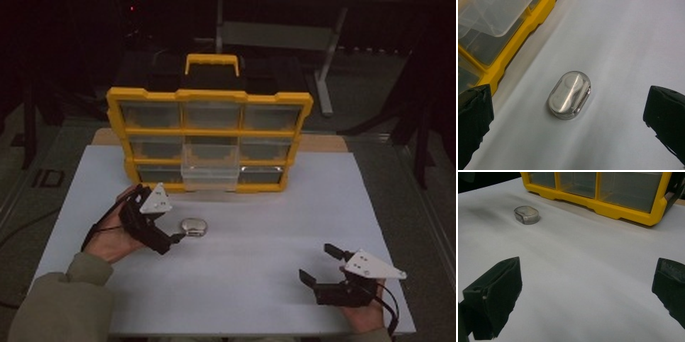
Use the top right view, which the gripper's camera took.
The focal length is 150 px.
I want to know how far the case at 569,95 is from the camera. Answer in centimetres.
Depth: 18.4 cm.
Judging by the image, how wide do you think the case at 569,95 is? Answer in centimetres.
About 4.1 cm, judging by the image.
